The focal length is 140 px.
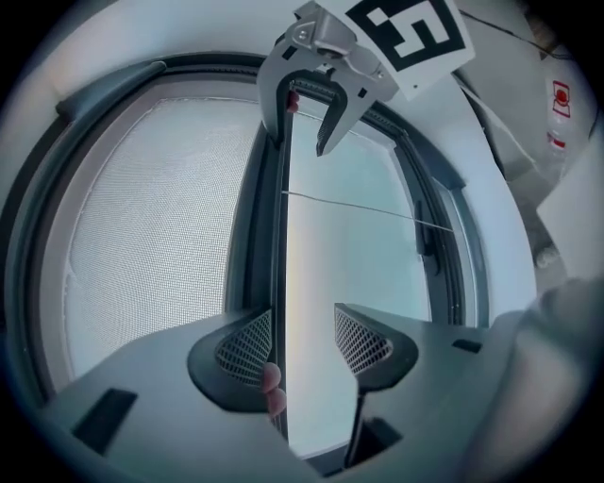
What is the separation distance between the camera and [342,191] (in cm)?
27.0

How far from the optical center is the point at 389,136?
36.8 cm

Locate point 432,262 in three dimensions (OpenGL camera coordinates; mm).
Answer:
(303, -54, -262)

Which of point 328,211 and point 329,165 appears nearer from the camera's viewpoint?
point 328,211

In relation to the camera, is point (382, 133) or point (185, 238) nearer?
point (185, 238)

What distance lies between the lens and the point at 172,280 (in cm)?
13.4

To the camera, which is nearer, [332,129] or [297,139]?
[332,129]

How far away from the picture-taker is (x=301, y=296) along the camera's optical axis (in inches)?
7.18

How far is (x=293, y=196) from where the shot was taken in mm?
227

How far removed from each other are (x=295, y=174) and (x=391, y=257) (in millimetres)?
247

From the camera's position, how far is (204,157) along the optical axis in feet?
0.570

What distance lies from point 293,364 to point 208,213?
0.223m

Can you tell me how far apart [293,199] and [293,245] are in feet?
0.255

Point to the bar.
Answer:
(281,235)

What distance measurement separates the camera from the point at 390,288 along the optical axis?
237 mm

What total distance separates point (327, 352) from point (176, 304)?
20.7cm

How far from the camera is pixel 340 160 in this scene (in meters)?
0.303

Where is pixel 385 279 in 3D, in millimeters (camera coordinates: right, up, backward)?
(155, -75, -239)
